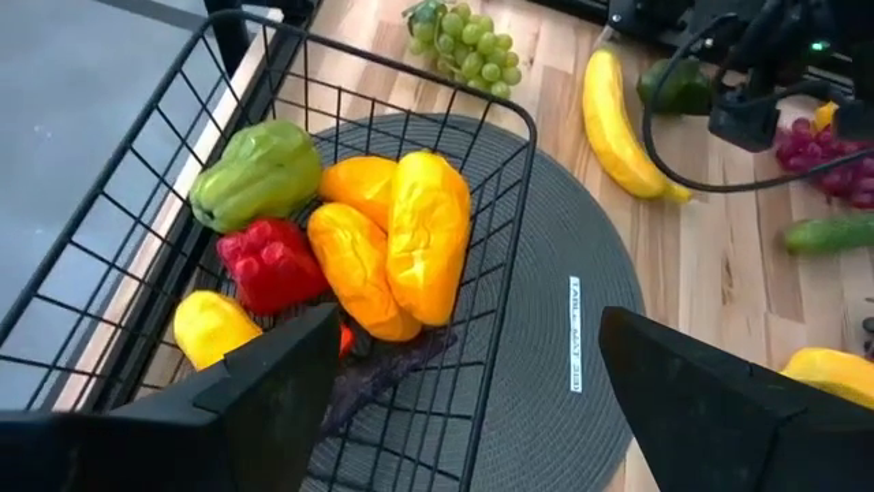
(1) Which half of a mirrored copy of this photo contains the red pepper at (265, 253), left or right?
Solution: Right
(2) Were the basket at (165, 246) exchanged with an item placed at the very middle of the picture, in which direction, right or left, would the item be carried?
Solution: Left
